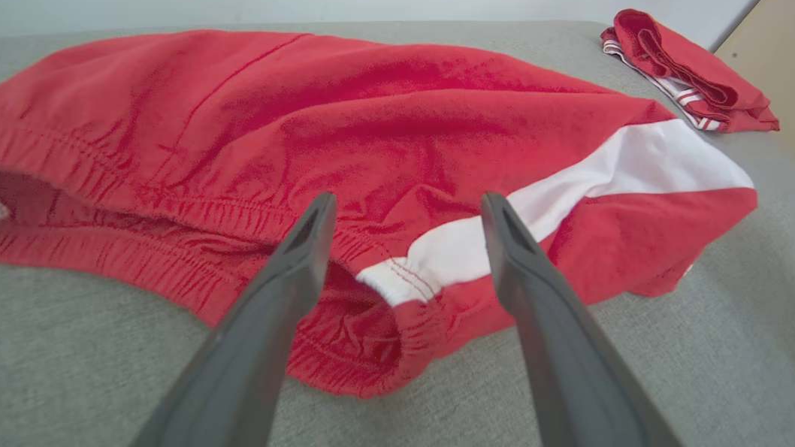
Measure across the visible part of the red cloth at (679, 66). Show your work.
Physical span ≈ 20.5 cm
Edge pixels: (615, 17), (761, 130)
Apparent span = √((761 - 615)² + (130 - 17)²) = 185 px
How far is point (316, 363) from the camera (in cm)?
12.8
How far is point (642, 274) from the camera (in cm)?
16.4
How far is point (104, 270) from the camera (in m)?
0.127
